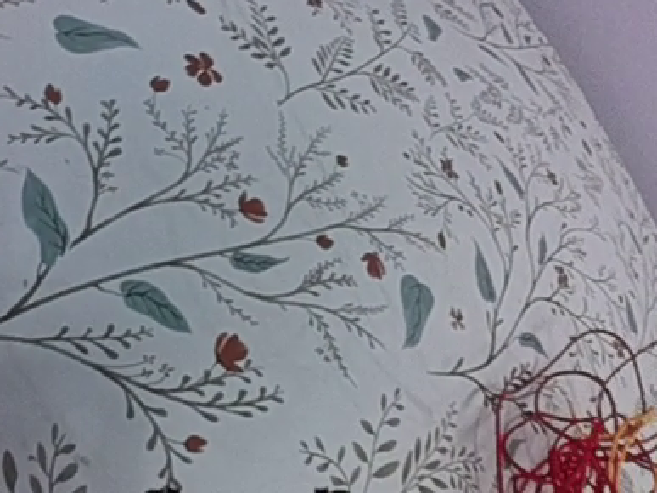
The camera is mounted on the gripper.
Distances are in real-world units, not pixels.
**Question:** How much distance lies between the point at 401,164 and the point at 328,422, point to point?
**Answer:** About 5.3 in.

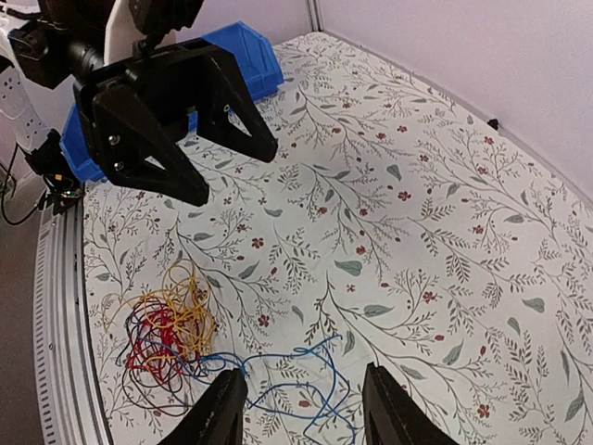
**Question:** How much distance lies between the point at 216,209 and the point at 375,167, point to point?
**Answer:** About 9.3 in.

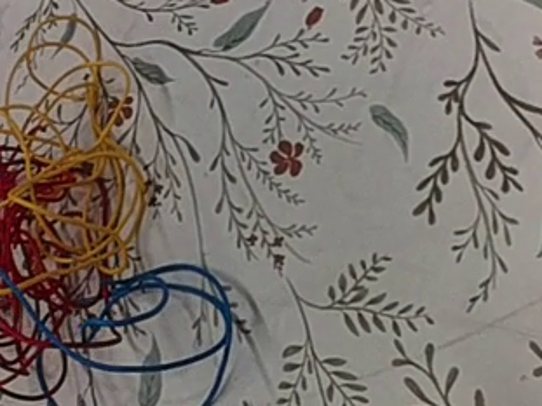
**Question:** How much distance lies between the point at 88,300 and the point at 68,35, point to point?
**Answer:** About 5.6 in.

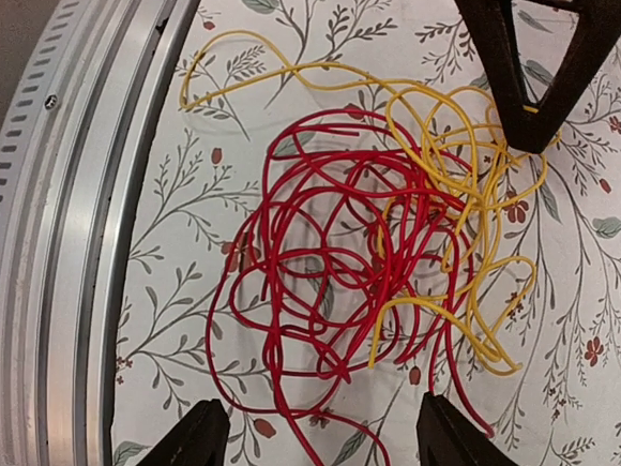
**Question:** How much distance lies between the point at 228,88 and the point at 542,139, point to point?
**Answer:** About 5.9 in.

